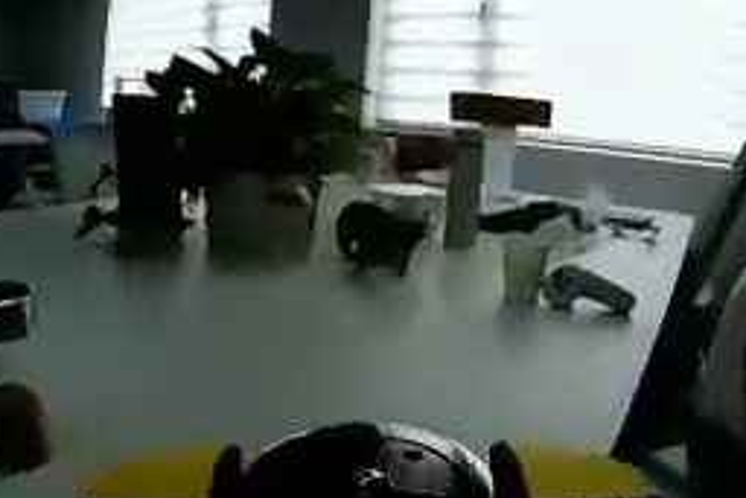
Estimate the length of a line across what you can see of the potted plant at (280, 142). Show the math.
Real size ≈ 31.7 cm
Edge pixels: (182, 175), (359, 116)
Size in the image = √((359 - 182)² + (175 - 116)²) = 187 px
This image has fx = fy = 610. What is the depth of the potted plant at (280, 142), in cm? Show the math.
Distance from the camera = focal length × real size / size in the image = 610 × 31.7 / 187 = 103.4 cm
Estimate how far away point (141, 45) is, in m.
3.809
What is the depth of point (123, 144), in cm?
111.3
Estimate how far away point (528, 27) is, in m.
2.366
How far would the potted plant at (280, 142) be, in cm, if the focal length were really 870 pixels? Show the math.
Distance from the camera = focal length × real size / size in the image = 870 × 31.7 / 187 = 147.5 cm
